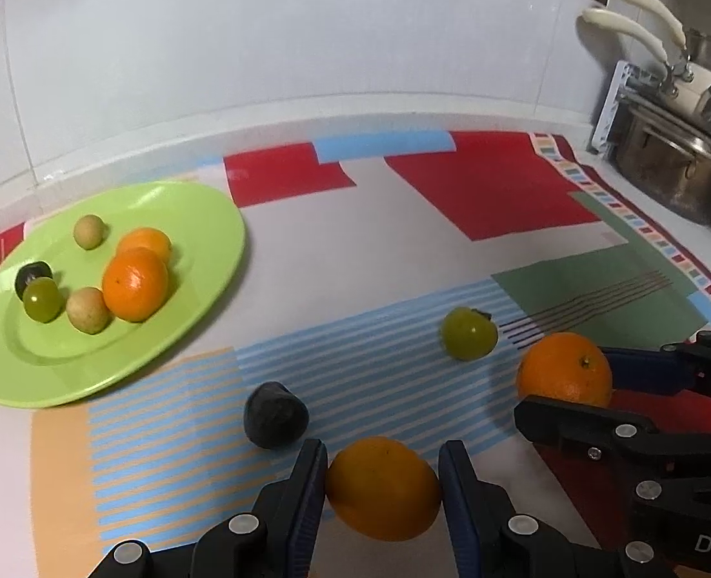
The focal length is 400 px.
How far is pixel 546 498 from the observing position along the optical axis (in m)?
0.139

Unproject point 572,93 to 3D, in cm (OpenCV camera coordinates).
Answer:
(30.0, -29.6, 46.0)

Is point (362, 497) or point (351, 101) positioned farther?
point (351, 101)

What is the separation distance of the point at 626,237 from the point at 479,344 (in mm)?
257

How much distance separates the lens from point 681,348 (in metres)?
0.125

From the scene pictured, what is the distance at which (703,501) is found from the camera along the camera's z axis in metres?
0.056

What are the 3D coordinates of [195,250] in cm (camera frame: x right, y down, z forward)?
(-10.3, -2.7, 24.2)

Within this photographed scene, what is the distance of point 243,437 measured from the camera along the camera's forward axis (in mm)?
159

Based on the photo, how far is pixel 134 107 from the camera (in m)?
0.289

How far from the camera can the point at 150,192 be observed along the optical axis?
291 millimetres

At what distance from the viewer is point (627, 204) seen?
0.386 meters

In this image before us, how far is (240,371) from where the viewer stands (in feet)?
0.608

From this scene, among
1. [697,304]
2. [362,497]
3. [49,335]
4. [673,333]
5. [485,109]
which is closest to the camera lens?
[362,497]

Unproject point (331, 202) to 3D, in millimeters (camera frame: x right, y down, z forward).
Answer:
(-20, -70, 312)

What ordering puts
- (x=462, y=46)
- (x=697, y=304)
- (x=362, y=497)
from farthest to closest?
(x=462, y=46) → (x=697, y=304) → (x=362, y=497)

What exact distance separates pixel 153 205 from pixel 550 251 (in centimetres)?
31.3

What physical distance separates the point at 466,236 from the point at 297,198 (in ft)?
0.448

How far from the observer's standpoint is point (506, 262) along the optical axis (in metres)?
0.265

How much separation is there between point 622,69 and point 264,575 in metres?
0.640

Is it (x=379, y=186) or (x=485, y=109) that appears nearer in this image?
(x=379, y=186)

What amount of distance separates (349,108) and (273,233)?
0.592 feet

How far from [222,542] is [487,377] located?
15.6cm

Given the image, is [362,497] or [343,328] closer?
[362,497]
